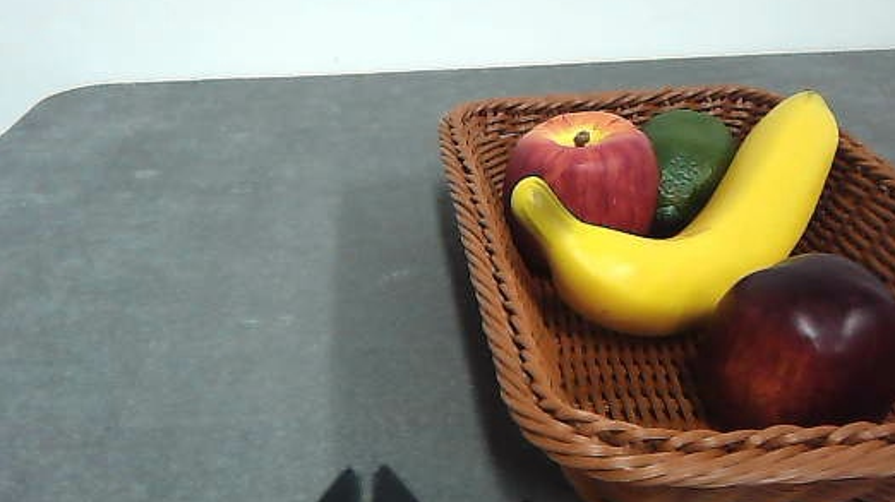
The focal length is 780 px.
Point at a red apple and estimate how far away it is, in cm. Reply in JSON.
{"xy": [592, 156], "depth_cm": 33.4}
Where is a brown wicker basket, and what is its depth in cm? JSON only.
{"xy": [600, 398], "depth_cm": 30.0}
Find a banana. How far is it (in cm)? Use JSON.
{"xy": [635, 285], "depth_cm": 29.5}
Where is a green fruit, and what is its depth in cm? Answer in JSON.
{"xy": [691, 141], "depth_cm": 38.0}
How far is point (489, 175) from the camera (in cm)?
40.6
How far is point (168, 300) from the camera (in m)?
0.39
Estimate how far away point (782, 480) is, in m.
0.20
